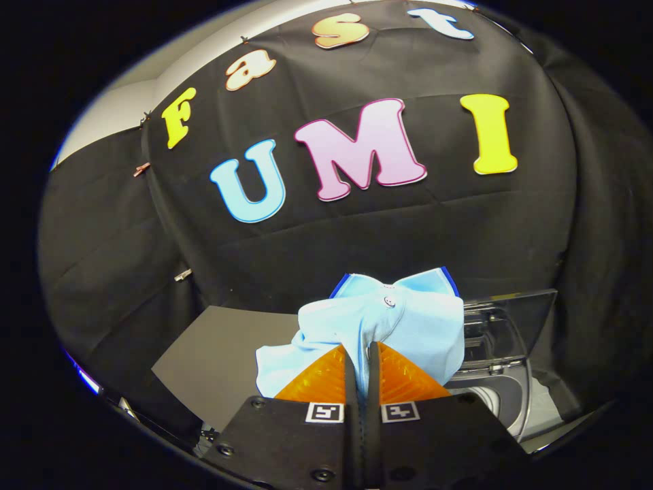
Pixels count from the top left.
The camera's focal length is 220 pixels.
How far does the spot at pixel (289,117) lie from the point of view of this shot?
61.8 centimetres or so.
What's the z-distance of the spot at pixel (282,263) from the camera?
Estimated at 93.9 centimetres.
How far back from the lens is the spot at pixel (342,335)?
I'd estimate 14.0 centimetres.
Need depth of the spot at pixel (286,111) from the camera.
It's about 60.9 centimetres away.
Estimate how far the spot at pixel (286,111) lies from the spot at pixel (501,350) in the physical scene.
Best guess: 97.1 centimetres.
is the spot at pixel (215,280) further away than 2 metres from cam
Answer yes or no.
no
